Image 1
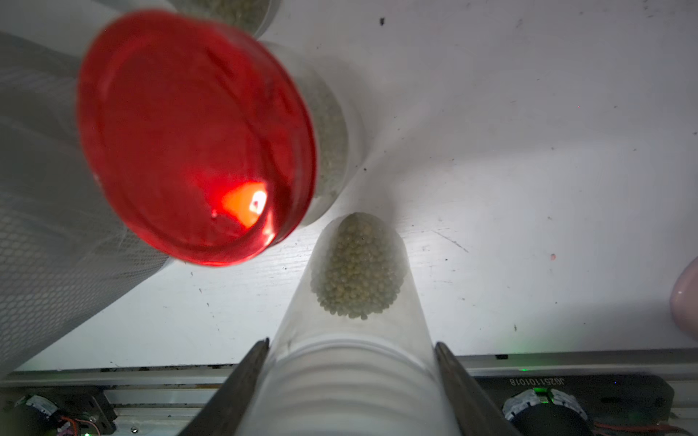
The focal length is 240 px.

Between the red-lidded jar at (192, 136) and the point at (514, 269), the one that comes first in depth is the red-lidded jar at (192, 136).
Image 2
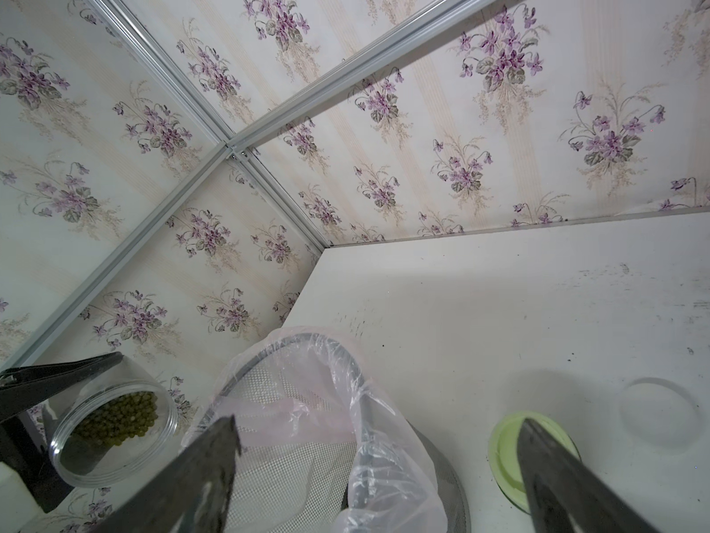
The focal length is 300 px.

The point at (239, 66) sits 64 centimeters from the camera.
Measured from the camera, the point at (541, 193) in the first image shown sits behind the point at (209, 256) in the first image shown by 11 centimeters.
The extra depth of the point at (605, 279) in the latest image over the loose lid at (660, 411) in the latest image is 12 centimeters.
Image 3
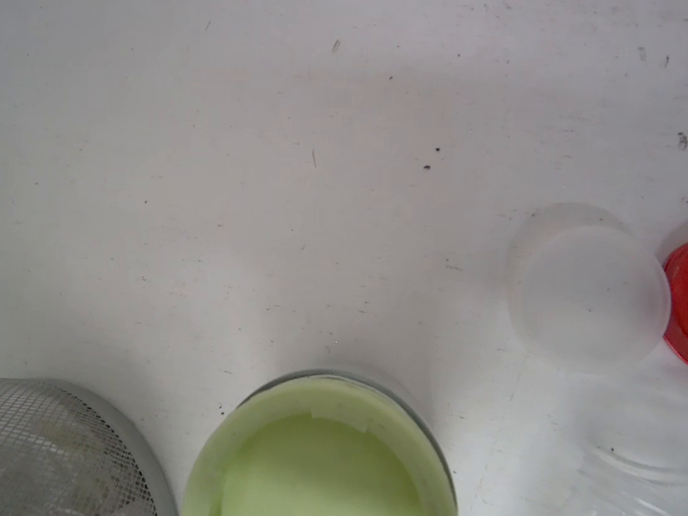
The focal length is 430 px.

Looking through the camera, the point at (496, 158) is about 24 centimeters away.
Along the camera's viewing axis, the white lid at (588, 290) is 22 centimeters out.
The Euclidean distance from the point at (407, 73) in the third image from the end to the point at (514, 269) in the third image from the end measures 16 centimeters.
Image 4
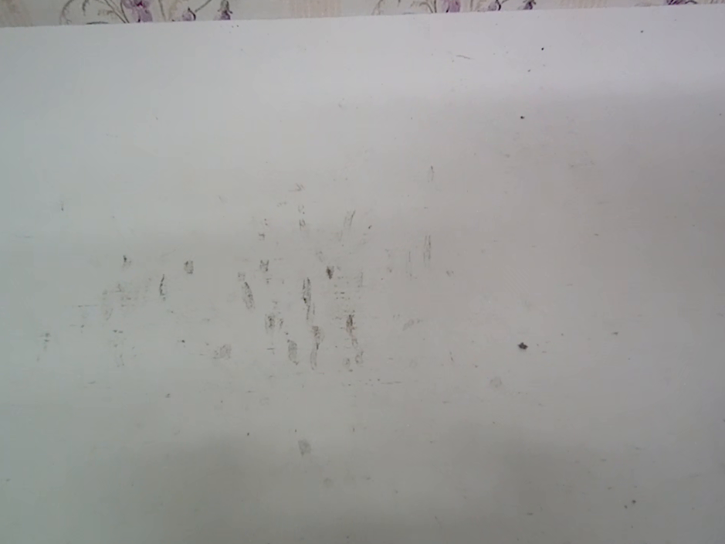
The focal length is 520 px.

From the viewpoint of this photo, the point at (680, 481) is 17 centimeters away.
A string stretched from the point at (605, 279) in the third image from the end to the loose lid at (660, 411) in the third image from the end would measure 18 centimeters.
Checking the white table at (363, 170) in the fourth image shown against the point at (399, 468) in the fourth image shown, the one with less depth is the point at (399, 468) in the fourth image shown.
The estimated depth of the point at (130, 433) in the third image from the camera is 22 centimeters.
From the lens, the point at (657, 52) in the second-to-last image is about 24 centimeters away.
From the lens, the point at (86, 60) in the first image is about 6 centimeters away.
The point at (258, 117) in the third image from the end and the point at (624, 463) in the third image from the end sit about 85 centimeters from each other.
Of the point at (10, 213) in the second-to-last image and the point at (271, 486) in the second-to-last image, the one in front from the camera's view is the point at (271, 486) in the second-to-last image.
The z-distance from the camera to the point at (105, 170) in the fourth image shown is 28 centimeters.
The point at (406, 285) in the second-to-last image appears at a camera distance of 23 centimeters.
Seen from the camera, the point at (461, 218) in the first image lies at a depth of 19 centimeters.
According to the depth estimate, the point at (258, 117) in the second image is 72 centimeters from the camera.
